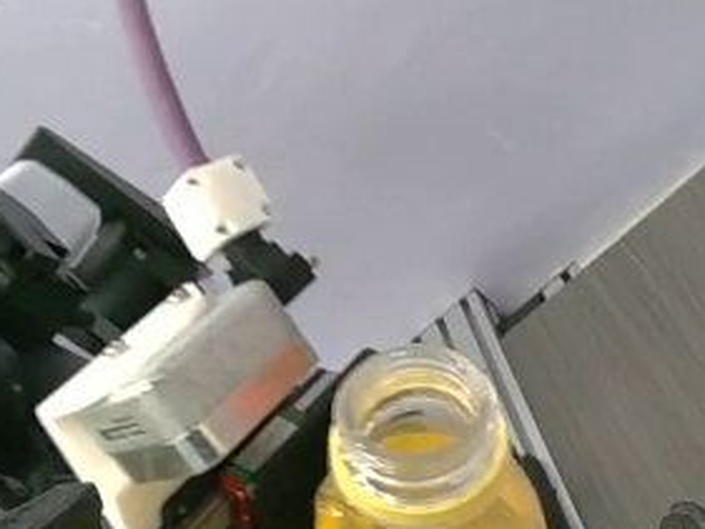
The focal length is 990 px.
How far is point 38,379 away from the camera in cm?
29.6

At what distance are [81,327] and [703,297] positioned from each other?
521mm

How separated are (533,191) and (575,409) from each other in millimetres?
218

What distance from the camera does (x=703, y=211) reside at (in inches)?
30.55

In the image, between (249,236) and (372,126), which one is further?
(372,126)

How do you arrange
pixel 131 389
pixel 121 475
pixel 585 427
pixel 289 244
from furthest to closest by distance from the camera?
pixel 289 244 → pixel 585 427 → pixel 121 475 → pixel 131 389

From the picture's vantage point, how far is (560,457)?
0.741 m

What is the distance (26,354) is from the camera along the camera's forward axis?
1.014ft

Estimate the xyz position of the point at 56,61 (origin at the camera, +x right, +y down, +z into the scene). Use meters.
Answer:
(-0.216, -0.147, 0.753)

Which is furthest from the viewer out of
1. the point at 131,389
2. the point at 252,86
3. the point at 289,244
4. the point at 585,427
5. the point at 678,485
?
the point at 289,244

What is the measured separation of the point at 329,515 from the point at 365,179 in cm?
67.5

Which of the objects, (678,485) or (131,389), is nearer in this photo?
(131,389)

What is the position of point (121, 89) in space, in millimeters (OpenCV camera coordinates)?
(-174, -131, 773)

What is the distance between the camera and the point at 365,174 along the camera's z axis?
848 millimetres

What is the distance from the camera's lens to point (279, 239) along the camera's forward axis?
2.854ft

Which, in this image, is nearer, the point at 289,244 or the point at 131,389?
the point at 131,389

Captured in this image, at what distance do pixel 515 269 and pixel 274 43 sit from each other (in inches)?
12.30

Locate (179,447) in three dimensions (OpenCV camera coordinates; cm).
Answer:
(-3.6, 3.8, 20.2)

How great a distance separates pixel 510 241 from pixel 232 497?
685 millimetres

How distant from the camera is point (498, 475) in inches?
6.38

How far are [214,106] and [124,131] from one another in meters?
0.073

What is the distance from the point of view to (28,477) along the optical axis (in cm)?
28.2

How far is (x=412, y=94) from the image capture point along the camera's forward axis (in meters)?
0.813
